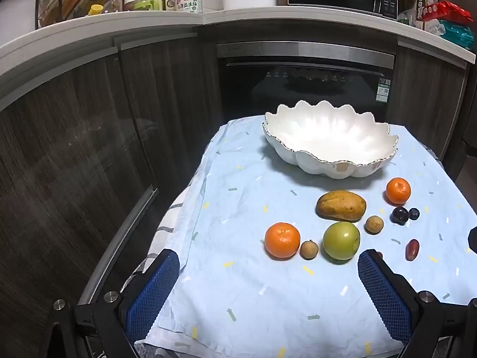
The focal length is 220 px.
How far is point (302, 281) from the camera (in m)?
0.238
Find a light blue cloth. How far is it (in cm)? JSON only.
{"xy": [271, 295], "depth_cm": 22.6}
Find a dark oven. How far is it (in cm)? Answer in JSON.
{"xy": [303, 86], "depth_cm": 65.1}
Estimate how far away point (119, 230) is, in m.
0.354
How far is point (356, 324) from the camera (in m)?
0.192
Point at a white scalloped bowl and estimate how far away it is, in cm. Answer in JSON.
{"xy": [330, 141], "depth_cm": 49.0}
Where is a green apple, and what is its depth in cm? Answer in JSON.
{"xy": [341, 241], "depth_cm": 23.9}
